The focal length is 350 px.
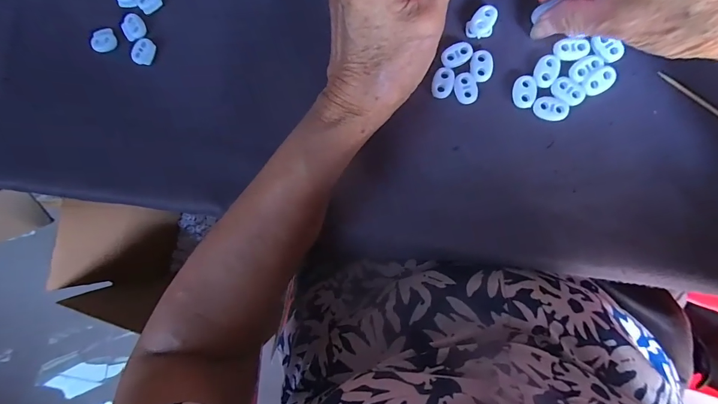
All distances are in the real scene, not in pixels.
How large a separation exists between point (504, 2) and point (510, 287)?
205mm

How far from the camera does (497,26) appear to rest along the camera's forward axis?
25.9 centimetres

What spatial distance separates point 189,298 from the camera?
0.783 feet

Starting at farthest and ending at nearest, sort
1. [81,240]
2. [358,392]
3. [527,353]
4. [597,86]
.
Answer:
[81,240] > [597,86] > [527,353] > [358,392]

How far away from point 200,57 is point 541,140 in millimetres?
296

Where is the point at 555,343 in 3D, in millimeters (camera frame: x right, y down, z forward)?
(126, 91, 234)

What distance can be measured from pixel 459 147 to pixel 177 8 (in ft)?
0.885

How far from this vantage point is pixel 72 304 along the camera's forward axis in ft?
1.986

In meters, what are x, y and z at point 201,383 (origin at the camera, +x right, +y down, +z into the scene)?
(-0.102, 0.118, 0.229)

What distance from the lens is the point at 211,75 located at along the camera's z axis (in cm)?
32.7

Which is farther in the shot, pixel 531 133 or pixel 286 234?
pixel 531 133

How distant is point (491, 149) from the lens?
26.0 centimetres

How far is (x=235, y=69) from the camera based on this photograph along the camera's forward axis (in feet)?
1.089

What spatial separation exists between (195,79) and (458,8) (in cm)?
23.6

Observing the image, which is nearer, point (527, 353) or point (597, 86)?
point (527, 353)

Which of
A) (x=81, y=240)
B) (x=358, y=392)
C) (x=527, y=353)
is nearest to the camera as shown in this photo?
(x=358, y=392)

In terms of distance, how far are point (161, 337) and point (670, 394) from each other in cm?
34.8

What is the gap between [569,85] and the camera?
249 millimetres

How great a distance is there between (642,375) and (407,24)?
0.893ft

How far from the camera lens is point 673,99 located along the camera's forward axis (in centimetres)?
24.4

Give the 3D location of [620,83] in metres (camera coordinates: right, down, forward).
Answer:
(0.178, -0.081, 0.247)

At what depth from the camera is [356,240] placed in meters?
0.318

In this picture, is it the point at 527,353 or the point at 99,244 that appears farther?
the point at 99,244
